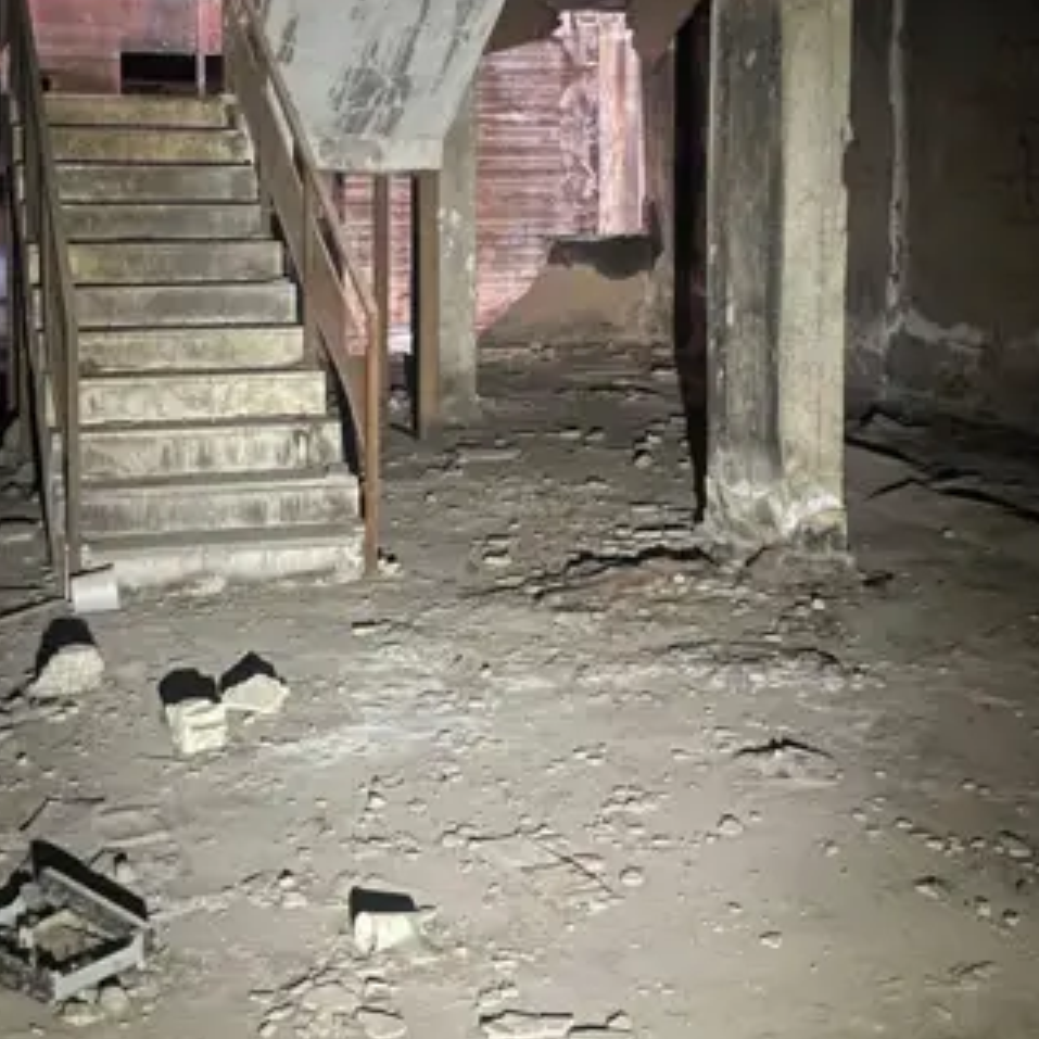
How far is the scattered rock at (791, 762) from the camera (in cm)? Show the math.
Edges: (737, 751), (835, 770)
Actual size ≈ 26.2 cm
Apparent size = √((835 - 737)² + (770 - 751)²) = 100 px
Focal length ≈ 1490 px
Distance = focal length · actual size / apparent size = 1490 · 26.2 / 100 = 390.4 cm
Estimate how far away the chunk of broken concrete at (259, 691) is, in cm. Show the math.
Edges: (220, 691), (289, 691)
Actual size ≈ 19.7 cm
Apparent size = 289 - 220 = 69 px
Distance = focal length · actual size / apparent size = 1490 · 19.7 / 69 = 425.4 cm
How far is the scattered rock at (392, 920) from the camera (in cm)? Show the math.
Edges: (349, 921), (424, 921)
Actual size ≈ 15.2 cm
Apparent size = 424 - 349 = 75 px
Distance = focal length · actual size / apparent size = 1490 · 15.2 / 75 = 302.0 cm
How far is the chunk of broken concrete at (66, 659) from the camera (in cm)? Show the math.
Edges: (65, 615), (65, 702)
Actual size ≈ 25.8 cm
Apparent size = 702 - 615 = 87 px
Distance = focal length · actual size / apparent size = 1490 · 25.8 / 87 = 441.9 cm
